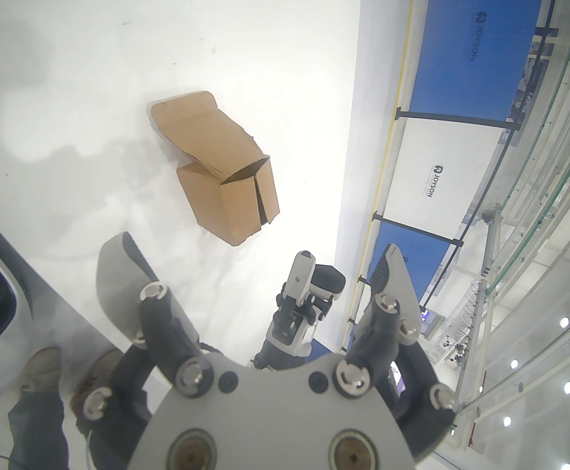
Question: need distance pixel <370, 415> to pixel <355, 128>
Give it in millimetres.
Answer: 2311

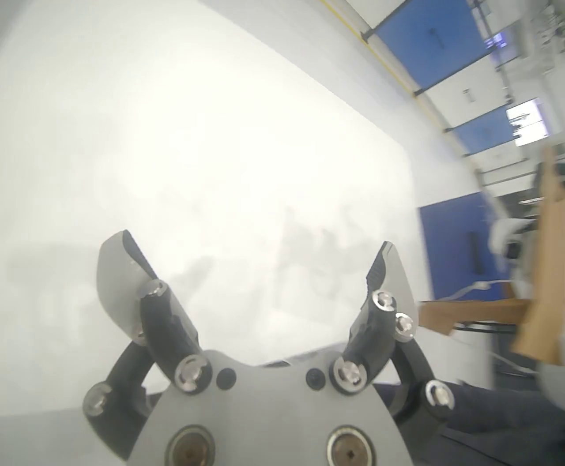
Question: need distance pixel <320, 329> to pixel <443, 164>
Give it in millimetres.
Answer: 4638

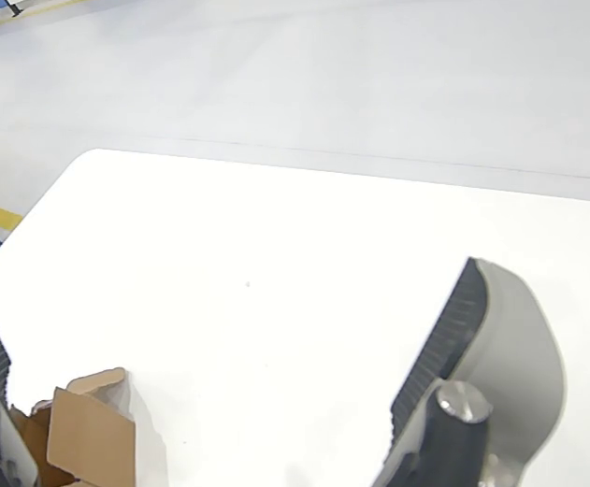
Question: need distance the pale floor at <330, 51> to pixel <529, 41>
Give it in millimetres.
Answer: 763

